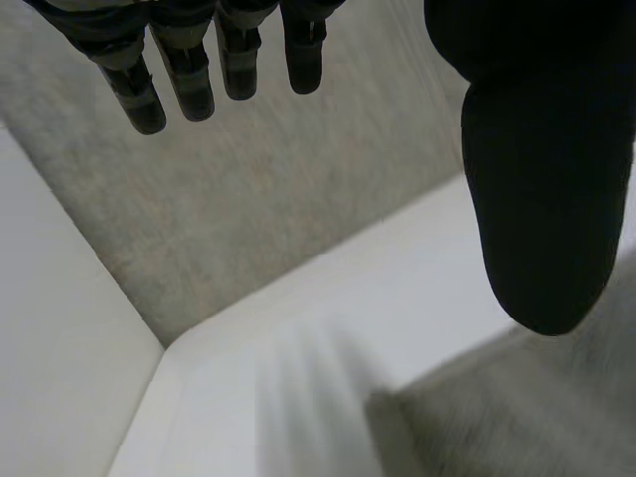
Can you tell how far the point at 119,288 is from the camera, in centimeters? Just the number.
57.1
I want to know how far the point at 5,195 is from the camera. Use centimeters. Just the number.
44.4
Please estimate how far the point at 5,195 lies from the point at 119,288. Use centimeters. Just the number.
18.9
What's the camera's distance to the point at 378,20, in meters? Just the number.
0.570
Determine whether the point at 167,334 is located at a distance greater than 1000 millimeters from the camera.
No
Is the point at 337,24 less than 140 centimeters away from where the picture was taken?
Yes
